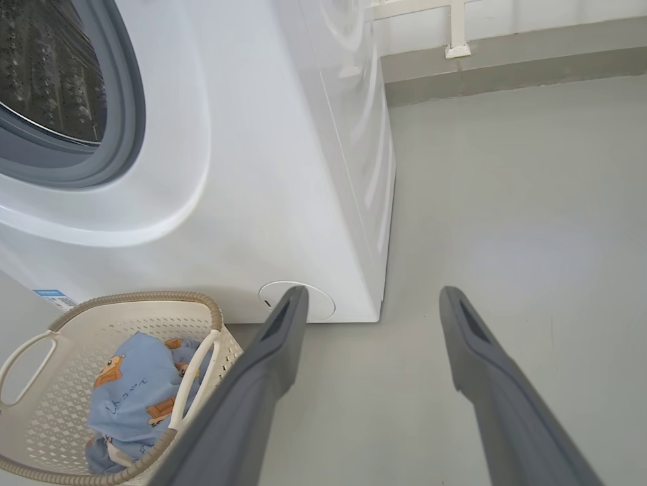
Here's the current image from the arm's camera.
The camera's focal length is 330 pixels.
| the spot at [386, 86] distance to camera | 0.940m |
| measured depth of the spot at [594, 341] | 0.385m |
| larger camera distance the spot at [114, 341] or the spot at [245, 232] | The spot at [114, 341] |
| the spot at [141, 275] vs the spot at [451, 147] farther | The spot at [451, 147] |
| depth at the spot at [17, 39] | 0.513m |
